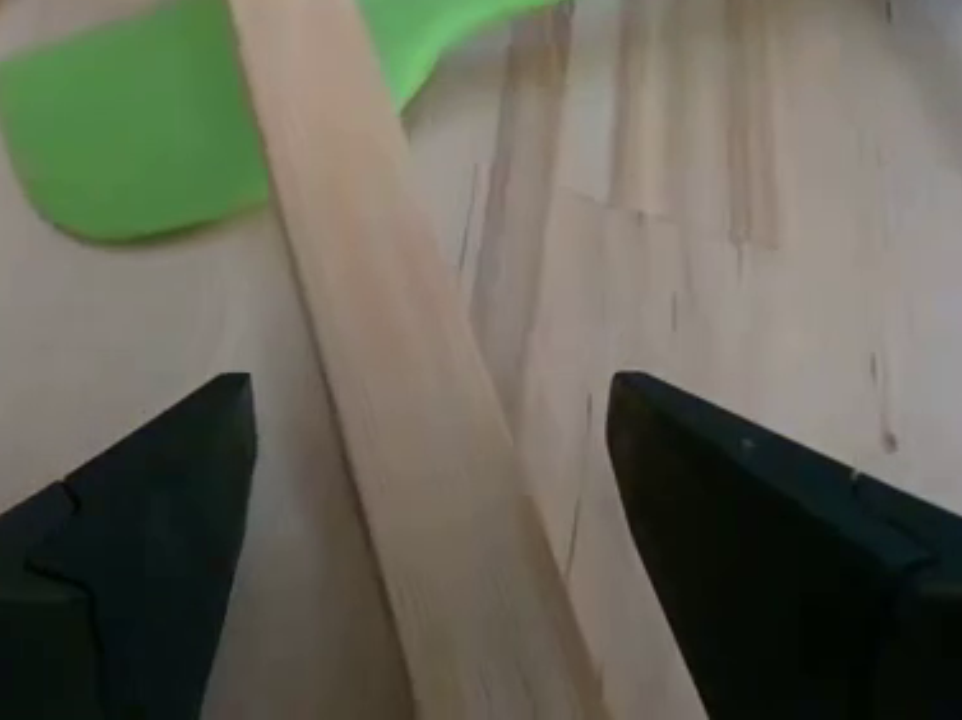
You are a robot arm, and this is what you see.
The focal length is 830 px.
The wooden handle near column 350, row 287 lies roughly 20 mm from the fingertips.
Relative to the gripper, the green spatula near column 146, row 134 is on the left.
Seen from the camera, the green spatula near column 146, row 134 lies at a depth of 124 mm.
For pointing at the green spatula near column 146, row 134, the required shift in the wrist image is up.
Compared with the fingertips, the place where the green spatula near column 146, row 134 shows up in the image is higher.
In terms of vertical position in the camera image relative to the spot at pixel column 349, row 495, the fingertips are further up.
